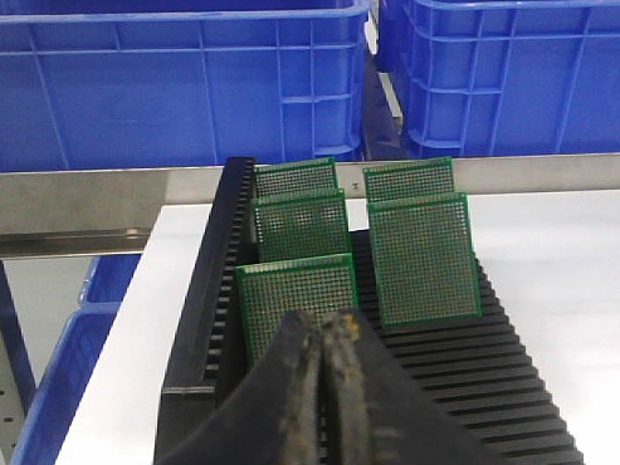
How far off is the spot at pixel (437, 275) from the rack at (482, 365)? Round it. 6cm
Depth of the rack at (482, 365) from the viewer? Round it. 33cm, roughly.
How far away from the viewer does the spot at pixel (542, 366) sit? Round it. The depth is 38cm.
Estimate the distance from the camera to the spot at pixel (113, 411). Round it. 36cm, roughly.
